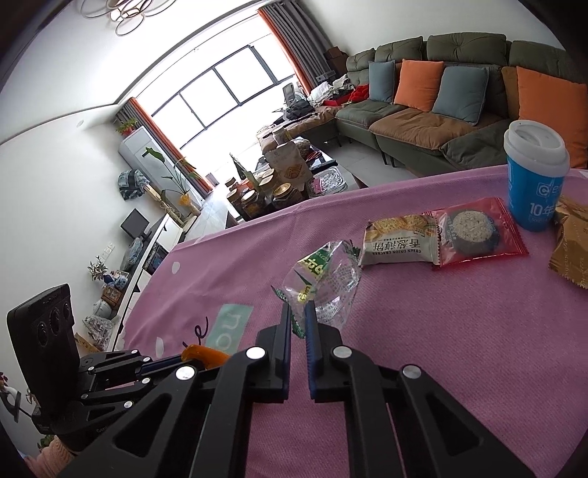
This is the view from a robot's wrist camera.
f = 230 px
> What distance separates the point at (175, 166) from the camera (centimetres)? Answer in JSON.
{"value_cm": 282.6}
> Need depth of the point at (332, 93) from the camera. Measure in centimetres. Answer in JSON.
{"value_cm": 202.4}
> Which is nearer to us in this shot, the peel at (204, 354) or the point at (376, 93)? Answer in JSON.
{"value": "peel at (204, 354)"}
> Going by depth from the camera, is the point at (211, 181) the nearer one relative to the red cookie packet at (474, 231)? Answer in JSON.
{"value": false}
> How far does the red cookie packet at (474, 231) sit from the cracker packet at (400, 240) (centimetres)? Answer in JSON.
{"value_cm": 5.9}
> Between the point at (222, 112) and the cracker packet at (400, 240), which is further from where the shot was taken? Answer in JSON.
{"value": "point at (222, 112)"}
